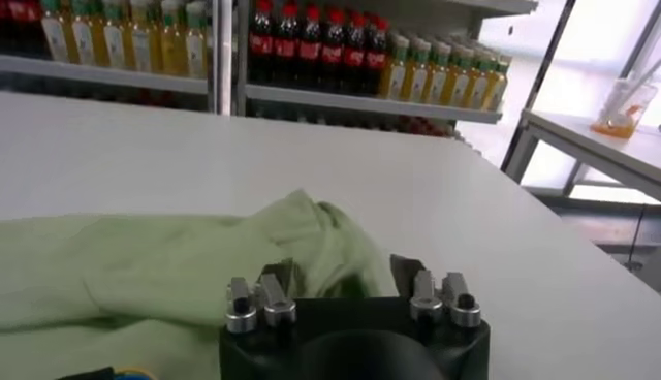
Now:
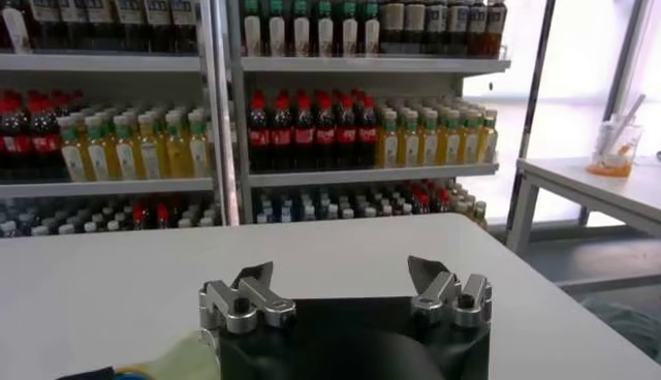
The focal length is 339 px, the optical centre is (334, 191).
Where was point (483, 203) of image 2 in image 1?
[479, 152]
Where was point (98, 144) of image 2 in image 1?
[84, 22]
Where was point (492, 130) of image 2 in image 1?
[502, 77]
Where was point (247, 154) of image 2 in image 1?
[246, 62]
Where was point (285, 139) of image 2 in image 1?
[289, 51]
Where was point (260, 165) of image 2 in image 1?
[259, 75]
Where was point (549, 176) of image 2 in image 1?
[553, 128]
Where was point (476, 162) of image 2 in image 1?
[480, 108]
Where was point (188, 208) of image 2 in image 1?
hidden
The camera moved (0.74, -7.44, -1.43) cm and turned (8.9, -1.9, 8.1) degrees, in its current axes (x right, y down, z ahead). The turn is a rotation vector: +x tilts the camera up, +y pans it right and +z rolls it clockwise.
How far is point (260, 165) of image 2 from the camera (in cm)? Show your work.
Match in image 1: (259, 75)
Lens distortion: small
With the camera's turn undone = (259, 75) rotated by (-8.9, 1.9, -8.1) degrees = (262, 142)
Parallax in y = 142 − 165 = -23 px
Pixels from centre = 142 − 191 = -49 px
Depth = (focal length × move down − pixels from centre × move ahead) ÷ parallax = (339 × (-7.44) − (-49) × (-1.43)) ÷ (-23) = (-2522.16 − 70.07) ÷ (-23) = -2592.23 ÷ (-23) = 112.7 cm
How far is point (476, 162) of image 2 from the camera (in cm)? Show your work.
Match in image 1: (480, 108)
Lens distortion: small
With the camera's turn undone = (480, 108) rotated by (-8.9, 1.9, -8.1) degrees = (480, 141)
Parallax in y = 141 − 162 = -21 px
Pixels from centre = 141 − 191 = -50 px
Depth = (focal length × move down − pixels from centre × move ahead) ÷ parallax = (339 × (-7.44) − (-50) × (-1.43)) ÷ (-21) = (-2522.16 − 71.5) ÷ (-21) = -2593.66 ÷ (-21) = 123.5 cm
